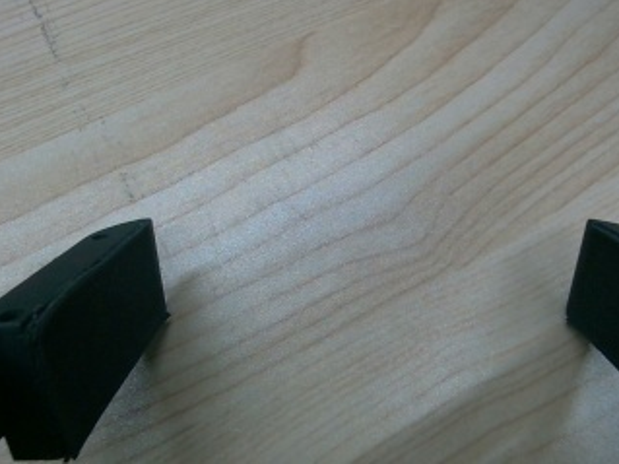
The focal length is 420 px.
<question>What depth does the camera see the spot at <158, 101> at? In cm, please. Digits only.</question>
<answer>12.4</answer>
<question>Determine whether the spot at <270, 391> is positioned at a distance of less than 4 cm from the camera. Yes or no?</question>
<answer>No</answer>
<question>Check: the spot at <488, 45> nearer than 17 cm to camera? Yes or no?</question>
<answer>Yes</answer>
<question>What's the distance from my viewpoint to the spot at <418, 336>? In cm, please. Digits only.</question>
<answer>9.4</answer>
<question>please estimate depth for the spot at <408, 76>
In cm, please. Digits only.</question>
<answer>12.4</answer>
